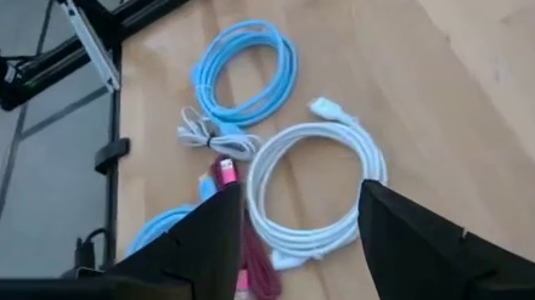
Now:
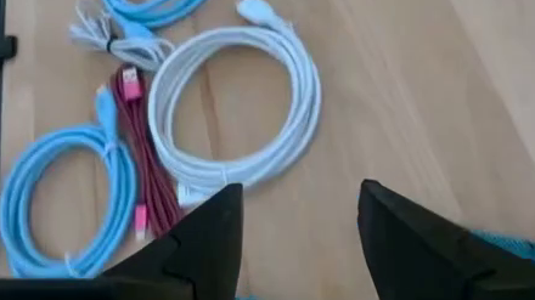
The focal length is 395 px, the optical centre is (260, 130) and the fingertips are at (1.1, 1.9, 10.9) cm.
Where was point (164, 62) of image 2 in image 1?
[255, 153]
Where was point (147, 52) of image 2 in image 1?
[241, 146]
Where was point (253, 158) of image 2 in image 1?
[334, 226]
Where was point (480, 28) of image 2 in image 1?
[514, 113]
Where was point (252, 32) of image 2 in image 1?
[325, 125]
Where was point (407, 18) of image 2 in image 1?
[452, 109]
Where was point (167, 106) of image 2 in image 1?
[259, 187]
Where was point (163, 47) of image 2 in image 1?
[253, 141]
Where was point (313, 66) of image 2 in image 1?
[378, 150]
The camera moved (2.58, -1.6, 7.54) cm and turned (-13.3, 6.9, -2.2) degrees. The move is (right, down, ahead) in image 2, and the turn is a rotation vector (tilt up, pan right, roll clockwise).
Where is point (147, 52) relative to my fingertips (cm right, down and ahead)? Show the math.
Same point in image 1: (241, 146)
Lens distortion: small
Corrected for the turn = (241, 146) rotated by (13.3, -6.9, 2.2) degrees = (193, 51)
Shift in x = 193 - 147 = 46 px
Pixels from centre = 193 - 260 = -67 px
Depth = (focal length · move right - pixels from centre · move ahead) / shift = (395 · 2.58 - (-67) · 7.54) / 46 = (1019.1 - (-505.18)) / 46 = 1524.28 / 46 = 33.1 cm
Right of the camera = (x - centre x) · depth / focal length = (147 - 260) · 33.1 / 395 = -9.5 cm
Down from the camera = (y - centre y) · depth / focal length = (52 - 130) · 33.1 / 395 = -6.5 cm
From the fingertips = (right, down, depth) - fingertips = (-9.5, -6.5, 33.1) - (1.1, 1.9, 10.9) = (-10.6, -8.4, 22.2) cm
Would the fingertips close on that exact spot? no
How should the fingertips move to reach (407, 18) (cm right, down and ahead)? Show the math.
Same point in image 1: (452, 109)
Lens distortion: small
Corrected for the turn = (452, 109) rotated by (13.3, -6.9, 2.2) degrees = (404, 24)
Shift in y = 24 - 18 = 6 px, too small to triangulate
Estimated depth ≈ 27.8 cm
Right of the camera = (x - centre x) · depth / focal length = (407 - 260) · 27.8 / 395 = 10.3 cm
Down from the camera = (y - centre y) · depth / focal length = (18 - 130) · 27.8 / 395 = -7.9 cm
From the fingertips = (right, down, depth) - fingertips = (10.3, -7.9, 27.8) - (1.1, 1.9, 10.9) = (9.2, -9.8, 16.9) cm
Would the fingertips close on that exact spot? no
